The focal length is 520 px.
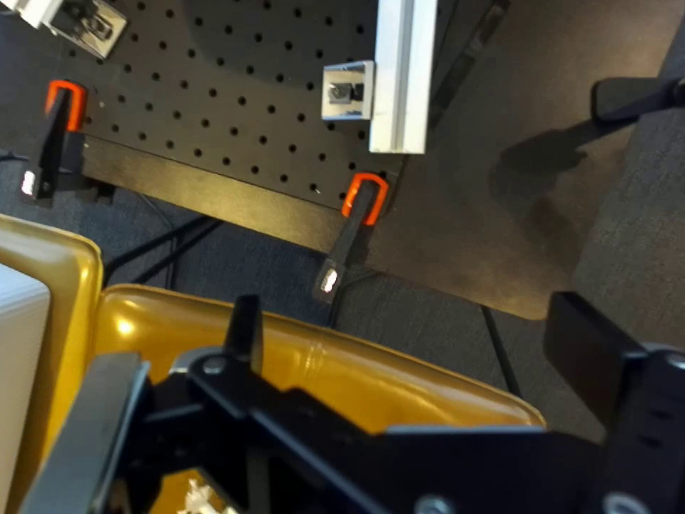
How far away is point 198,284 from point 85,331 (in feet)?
2.300

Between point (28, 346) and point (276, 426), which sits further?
point (28, 346)

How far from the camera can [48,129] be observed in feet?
1.313

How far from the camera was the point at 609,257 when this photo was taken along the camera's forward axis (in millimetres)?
1087

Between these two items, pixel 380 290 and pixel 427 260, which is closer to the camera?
pixel 427 260

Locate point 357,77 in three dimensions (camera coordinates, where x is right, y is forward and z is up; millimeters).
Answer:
(10, 352, 120)

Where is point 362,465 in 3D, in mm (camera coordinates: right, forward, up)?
(3, 82, -32)

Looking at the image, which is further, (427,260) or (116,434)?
(427,260)

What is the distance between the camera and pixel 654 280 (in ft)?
3.562

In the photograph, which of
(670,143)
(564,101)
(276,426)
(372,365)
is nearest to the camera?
(276,426)

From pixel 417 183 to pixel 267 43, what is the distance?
6.04 inches

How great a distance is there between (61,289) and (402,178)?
36.0 cm

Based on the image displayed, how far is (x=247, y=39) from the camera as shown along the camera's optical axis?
39.0 centimetres

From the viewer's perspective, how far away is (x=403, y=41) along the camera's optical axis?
332 millimetres

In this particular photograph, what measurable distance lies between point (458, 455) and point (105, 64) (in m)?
0.429

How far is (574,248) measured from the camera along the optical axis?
1.290ft

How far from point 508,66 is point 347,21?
118mm

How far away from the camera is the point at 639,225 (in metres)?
1.068

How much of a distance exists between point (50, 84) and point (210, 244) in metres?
0.773

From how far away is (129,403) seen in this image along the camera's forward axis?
10.1 cm

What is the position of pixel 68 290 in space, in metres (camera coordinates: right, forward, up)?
(-0.277, 0.513, -0.034)

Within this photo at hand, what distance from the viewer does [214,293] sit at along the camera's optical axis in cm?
121.7

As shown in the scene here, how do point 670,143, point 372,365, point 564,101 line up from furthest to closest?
point 670,143, point 372,365, point 564,101
